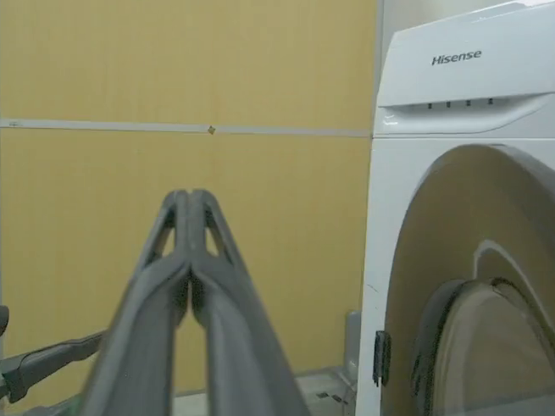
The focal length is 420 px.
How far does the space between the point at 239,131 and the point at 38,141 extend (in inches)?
19.48

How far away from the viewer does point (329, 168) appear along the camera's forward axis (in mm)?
1220

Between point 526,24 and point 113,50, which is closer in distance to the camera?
point 526,24

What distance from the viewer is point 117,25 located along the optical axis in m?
0.879

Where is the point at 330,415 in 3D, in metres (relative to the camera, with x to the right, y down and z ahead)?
(0.138, 0.567, 1.223)

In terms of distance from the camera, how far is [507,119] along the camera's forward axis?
0.440 metres

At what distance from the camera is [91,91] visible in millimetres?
877

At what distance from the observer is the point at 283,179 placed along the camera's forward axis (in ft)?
3.793

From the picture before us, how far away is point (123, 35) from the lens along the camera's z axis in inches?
35.04

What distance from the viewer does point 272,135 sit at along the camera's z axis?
1117mm

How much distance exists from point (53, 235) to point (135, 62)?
0.452 meters

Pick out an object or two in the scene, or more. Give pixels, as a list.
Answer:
- door [491, 243]

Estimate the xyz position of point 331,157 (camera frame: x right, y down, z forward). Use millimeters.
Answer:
(146, -144, 1217)

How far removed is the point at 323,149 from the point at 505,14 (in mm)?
755

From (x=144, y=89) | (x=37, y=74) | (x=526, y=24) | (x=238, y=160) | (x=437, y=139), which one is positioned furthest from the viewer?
(x=238, y=160)

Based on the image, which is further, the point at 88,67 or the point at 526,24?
the point at 88,67

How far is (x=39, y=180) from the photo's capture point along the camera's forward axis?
85.4 centimetres

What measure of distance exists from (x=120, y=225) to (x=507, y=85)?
80.8 centimetres
